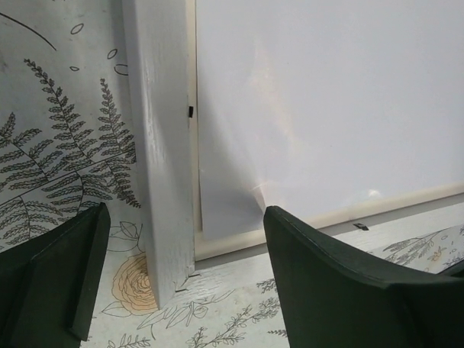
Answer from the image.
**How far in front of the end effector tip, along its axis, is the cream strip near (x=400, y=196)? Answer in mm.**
34

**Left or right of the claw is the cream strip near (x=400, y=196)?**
right

